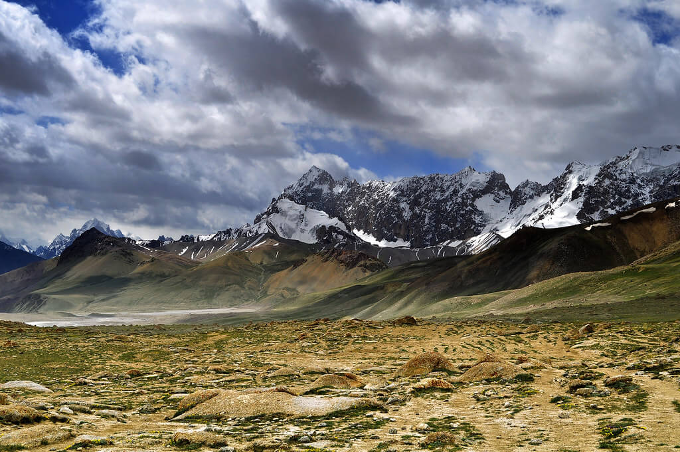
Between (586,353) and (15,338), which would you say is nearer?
(586,353)

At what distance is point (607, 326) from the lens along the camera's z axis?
57.9 meters

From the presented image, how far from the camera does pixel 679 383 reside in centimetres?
2592

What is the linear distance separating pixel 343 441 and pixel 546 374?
1964 cm

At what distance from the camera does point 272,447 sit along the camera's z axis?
17672mm

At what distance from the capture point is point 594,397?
25.1 m

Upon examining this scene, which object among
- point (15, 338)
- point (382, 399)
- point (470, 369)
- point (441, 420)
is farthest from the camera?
point (15, 338)

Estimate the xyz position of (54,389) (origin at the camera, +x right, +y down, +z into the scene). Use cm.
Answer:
(-1690, 970, 3153)

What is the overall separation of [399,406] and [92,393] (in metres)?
17.5

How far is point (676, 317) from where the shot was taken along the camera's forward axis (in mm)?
71812

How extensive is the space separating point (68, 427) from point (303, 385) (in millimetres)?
14510

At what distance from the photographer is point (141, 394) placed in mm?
30594

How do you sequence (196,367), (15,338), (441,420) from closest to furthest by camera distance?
(441,420), (196,367), (15,338)

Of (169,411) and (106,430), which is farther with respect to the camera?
(169,411)

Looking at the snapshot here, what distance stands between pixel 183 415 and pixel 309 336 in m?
41.9

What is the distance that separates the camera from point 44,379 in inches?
1490

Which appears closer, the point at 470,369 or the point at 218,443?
the point at 218,443

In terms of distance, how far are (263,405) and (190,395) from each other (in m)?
4.50

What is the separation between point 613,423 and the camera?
2022 centimetres

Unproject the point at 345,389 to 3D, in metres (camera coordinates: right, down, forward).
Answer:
(0.32, 9.14, 29.83)

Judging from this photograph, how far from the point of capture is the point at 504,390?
2867 centimetres

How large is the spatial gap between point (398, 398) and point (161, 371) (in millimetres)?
21909

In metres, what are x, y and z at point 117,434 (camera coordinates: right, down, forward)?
(-8.30, 7.76, 19.83)
